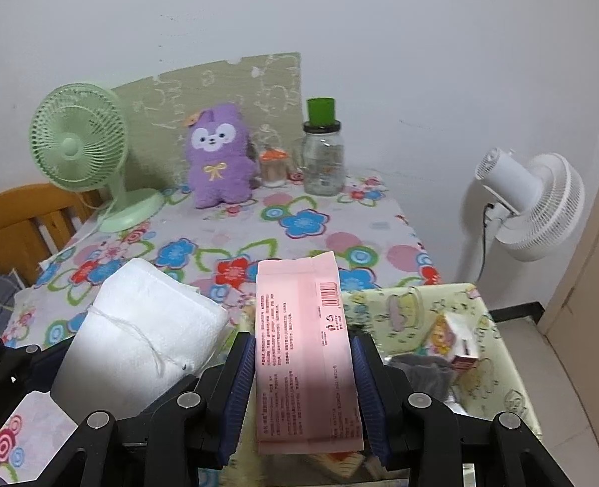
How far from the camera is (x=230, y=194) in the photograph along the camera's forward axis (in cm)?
58.8

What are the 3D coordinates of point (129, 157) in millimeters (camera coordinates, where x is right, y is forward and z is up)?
(-424, 666, 223)

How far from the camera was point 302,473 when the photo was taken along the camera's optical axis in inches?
7.71

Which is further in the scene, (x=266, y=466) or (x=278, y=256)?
(x=278, y=256)

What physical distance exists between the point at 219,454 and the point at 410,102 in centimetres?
73.9

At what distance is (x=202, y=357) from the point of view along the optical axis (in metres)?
0.122

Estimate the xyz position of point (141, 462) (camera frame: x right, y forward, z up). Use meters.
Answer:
(-0.045, 0.061, -0.060)

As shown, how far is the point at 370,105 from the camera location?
63.8 cm

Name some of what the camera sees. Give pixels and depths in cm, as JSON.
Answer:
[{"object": "purple plush toy", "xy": [219, 157], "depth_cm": 57.0}, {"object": "small carton", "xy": [455, 342], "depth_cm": 20.7}, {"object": "white fan", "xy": [534, 202], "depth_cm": 54.8}, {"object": "towel", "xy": [140, 342], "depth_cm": 11.0}, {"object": "green desk fan", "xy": [81, 142], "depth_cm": 41.7}, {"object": "small jar", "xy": [273, 165], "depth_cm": 62.4}]

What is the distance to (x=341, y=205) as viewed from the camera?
1.855ft

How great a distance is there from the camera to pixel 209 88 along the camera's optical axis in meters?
0.598

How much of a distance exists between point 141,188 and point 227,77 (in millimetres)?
356

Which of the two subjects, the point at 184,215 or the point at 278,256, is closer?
the point at 278,256

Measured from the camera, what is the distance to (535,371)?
912 mm

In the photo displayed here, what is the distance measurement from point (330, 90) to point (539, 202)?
21.03 inches

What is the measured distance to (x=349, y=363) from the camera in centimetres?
11.1

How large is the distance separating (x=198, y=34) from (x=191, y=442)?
2.319 feet

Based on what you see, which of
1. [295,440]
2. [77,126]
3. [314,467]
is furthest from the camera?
[77,126]
